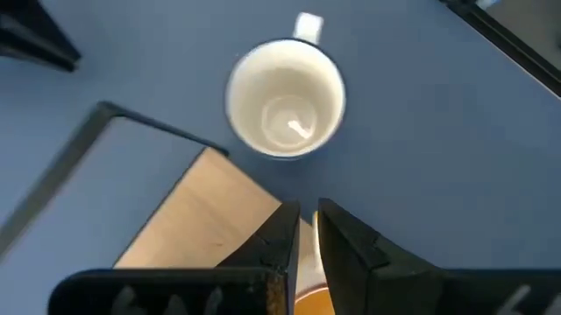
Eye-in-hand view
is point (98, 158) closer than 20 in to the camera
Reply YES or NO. YES
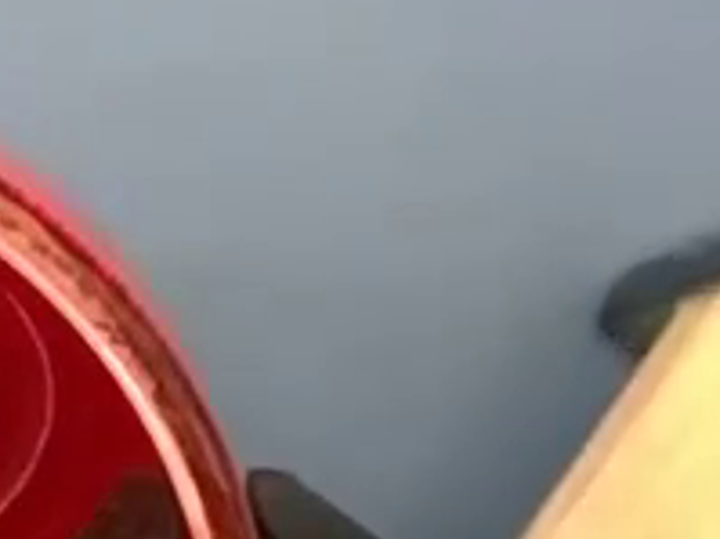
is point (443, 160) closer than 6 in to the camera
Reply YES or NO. NO
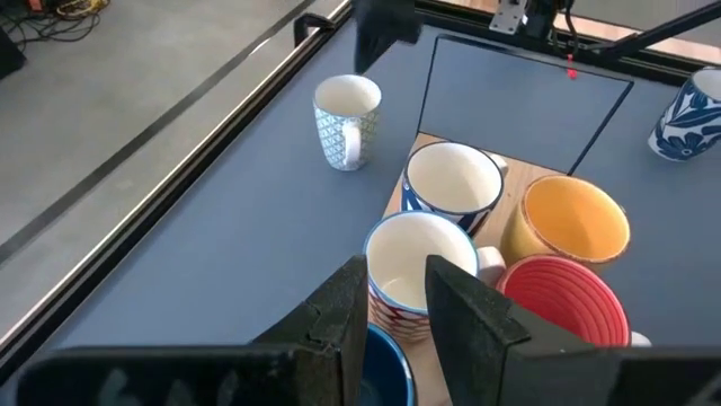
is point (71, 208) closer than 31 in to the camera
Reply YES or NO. NO
